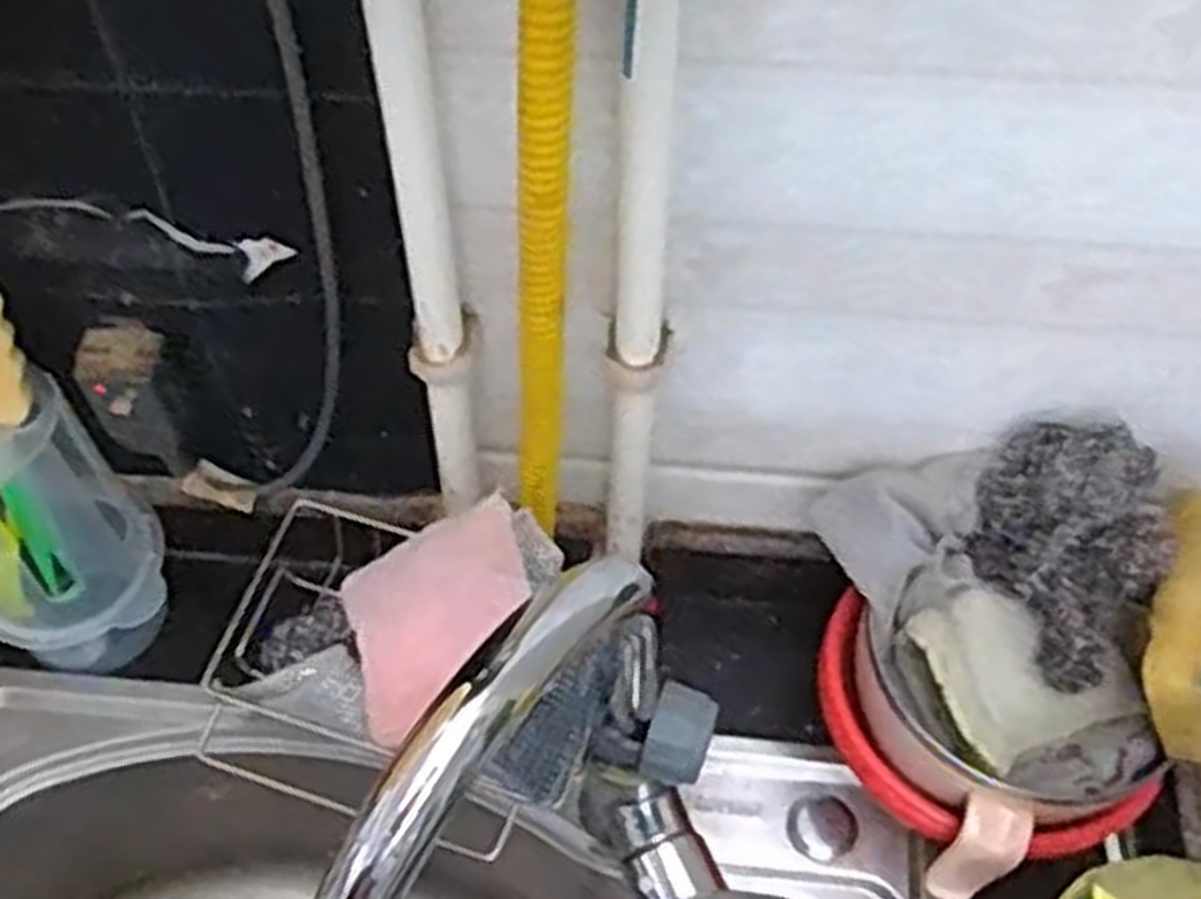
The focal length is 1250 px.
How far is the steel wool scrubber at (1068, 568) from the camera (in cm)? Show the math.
Opposite edges: (1066, 416), (1066, 693)
True size ~ 13.2 cm
Size in the image = 693 - 416 = 277 px
Distance = focal length * true size / size in the image = 1250 * 13.2 / 277 = 59.6 cm
